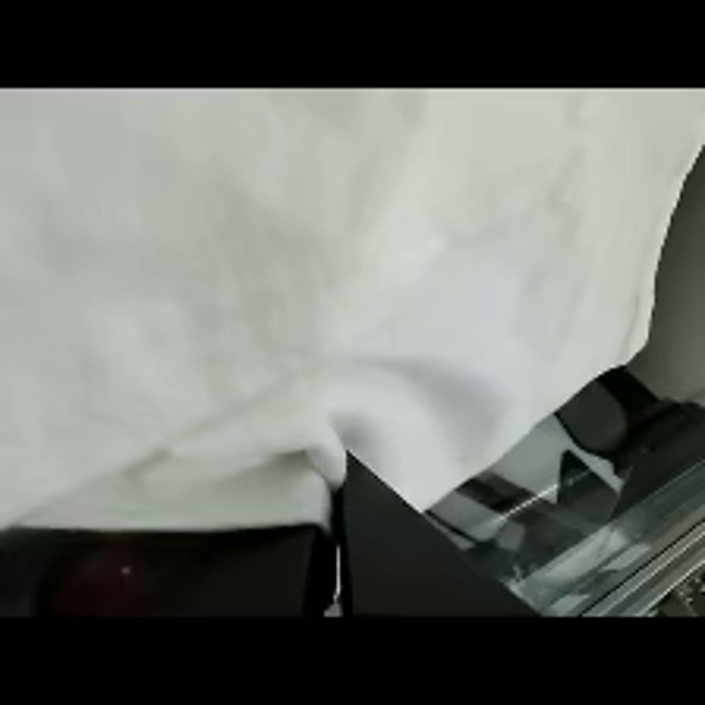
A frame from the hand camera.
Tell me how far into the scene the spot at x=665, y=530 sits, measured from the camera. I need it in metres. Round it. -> approximately 0.47 metres
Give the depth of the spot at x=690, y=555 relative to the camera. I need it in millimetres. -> approximately 482 millimetres
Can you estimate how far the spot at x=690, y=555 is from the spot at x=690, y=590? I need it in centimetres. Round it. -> approximately 2 centimetres
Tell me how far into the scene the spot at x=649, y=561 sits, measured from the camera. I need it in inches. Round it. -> approximately 18 inches
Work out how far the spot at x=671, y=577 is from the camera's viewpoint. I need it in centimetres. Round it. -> approximately 46 centimetres
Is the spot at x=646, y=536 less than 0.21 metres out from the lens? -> no
